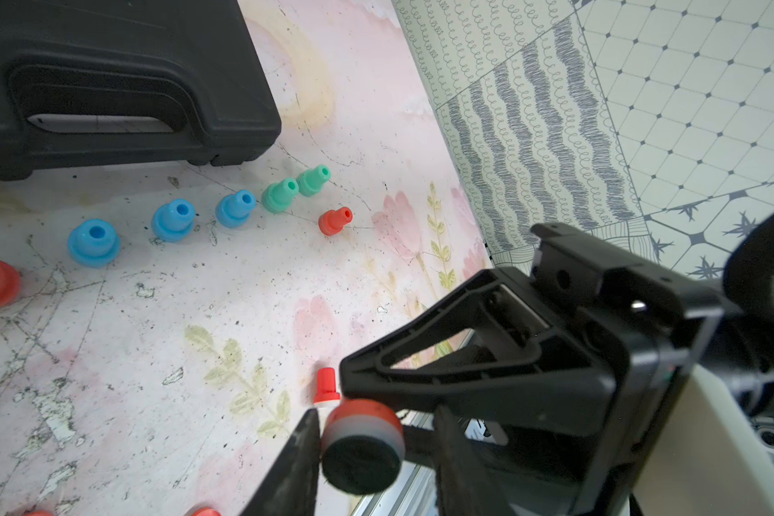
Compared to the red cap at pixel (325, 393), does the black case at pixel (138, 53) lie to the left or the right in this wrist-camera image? left
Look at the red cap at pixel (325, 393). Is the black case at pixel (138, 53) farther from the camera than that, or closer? closer
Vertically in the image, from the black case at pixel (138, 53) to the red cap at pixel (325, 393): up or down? down
